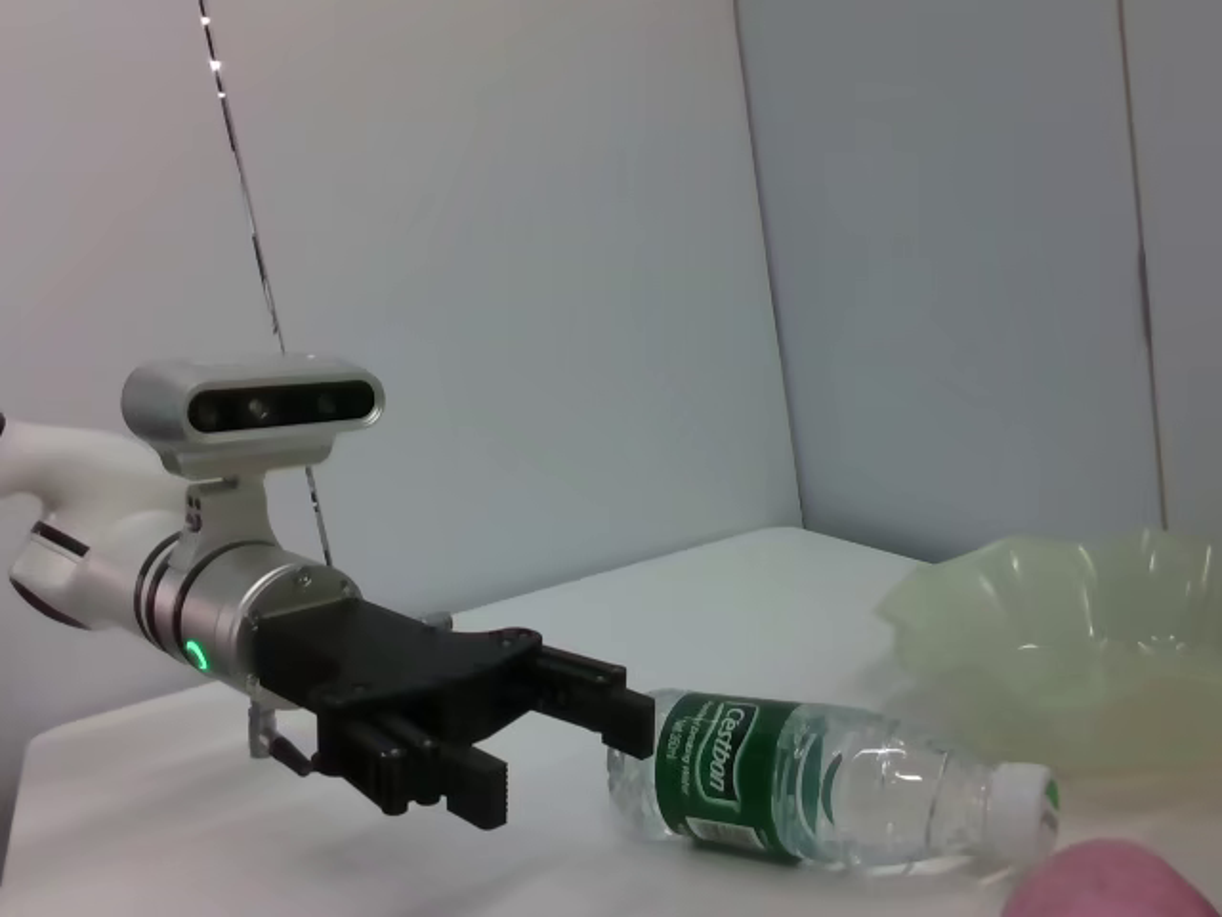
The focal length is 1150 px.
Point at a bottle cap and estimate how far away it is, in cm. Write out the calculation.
Location: (1024, 797)
Edges: (1018, 864), (1026, 765)
Size in pixels = √((1026 − 1018)² + (864 − 765)²) = 99 px
Actual size ≈ 3.4 cm
Distance = focal length × actual size / size in pixels = 1150 × 3.4 / 99 = 39.5 cm
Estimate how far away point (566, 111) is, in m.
0.903
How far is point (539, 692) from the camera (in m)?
0.415
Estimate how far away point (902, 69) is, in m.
0.772
